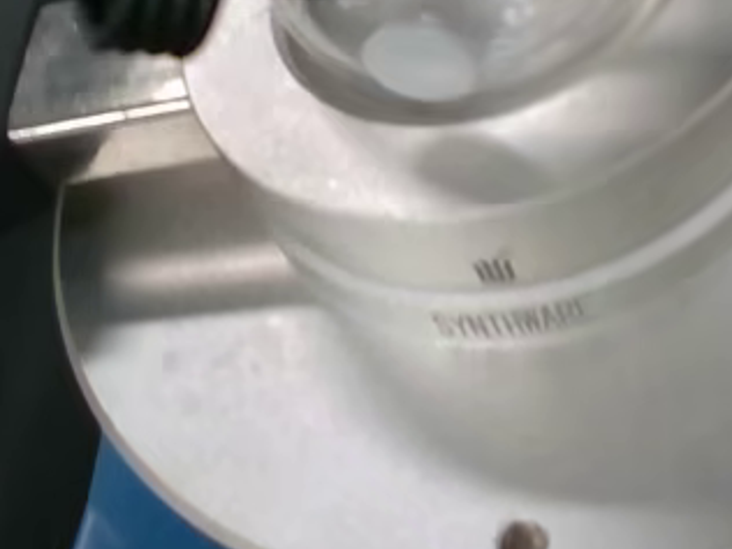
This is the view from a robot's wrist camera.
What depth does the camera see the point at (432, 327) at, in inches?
7.0 in.

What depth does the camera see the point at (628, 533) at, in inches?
6.4 in.

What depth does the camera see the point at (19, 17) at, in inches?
7.9 in.

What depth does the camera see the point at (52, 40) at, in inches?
7.7 in.

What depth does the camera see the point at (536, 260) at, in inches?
6.4 in.

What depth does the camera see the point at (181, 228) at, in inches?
7.8 in.

